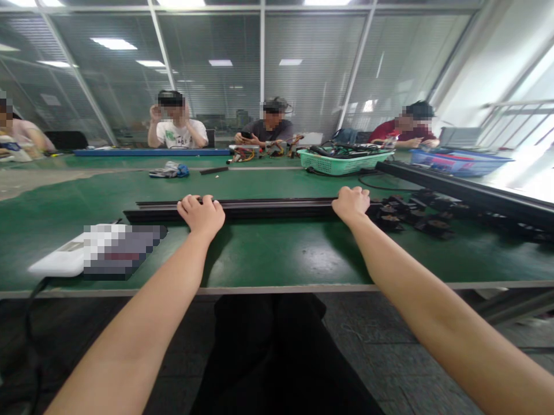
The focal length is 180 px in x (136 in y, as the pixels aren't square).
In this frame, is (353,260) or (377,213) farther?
(377,213)

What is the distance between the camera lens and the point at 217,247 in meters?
0.343

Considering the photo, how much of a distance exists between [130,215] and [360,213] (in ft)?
1.700

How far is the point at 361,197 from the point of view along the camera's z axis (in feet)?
1.369

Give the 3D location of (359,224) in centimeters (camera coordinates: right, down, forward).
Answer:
(14.7, 4.2, 34.1)

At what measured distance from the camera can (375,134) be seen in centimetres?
190.0

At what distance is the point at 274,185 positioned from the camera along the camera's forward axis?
2.379 feet

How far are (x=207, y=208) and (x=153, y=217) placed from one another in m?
0.164

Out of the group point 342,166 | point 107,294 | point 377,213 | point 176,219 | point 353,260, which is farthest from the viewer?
point 342,166

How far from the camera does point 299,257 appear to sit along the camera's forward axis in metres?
0.335

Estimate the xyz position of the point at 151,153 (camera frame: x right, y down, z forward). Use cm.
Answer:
(-89.9, -51.0, 122.0)

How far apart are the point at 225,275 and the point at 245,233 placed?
0.126 metres

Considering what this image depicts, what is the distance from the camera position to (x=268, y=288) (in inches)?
10.19

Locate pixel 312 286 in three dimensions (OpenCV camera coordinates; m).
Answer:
(0.053, 0.159, 0.270)

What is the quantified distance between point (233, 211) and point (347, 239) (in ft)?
0.889

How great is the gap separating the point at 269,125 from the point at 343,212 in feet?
5.293

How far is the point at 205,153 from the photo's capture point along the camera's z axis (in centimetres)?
123.2

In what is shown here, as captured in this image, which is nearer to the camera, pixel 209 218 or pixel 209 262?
pixel 209 262

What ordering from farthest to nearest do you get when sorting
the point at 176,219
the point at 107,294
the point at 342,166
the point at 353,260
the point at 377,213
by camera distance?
the point at 342,166 > the point at 377,213 > the point at 176,219 > the point at 353,260 > the point at 107,294

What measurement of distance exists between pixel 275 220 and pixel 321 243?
4.83 inches

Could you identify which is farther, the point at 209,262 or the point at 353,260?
the point at 353,260

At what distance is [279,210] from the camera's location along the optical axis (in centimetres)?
45.3

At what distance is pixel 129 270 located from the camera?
25.2cm
